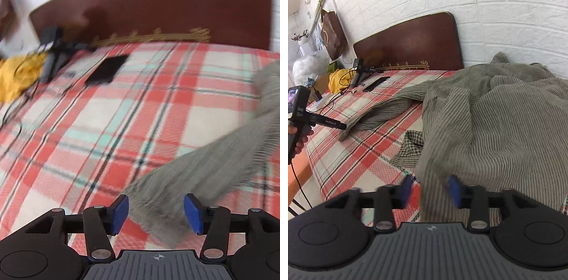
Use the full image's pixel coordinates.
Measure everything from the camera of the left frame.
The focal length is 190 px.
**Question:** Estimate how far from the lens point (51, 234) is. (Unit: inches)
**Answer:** About 2.6 in

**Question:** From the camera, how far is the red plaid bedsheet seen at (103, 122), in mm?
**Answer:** About 322 mm

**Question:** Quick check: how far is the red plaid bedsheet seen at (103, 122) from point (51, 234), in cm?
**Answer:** About 26.6 cm

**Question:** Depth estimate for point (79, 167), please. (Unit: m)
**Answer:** About 0.272 m

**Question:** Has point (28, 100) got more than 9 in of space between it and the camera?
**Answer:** Yep

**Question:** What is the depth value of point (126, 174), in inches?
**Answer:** About 9.6 in

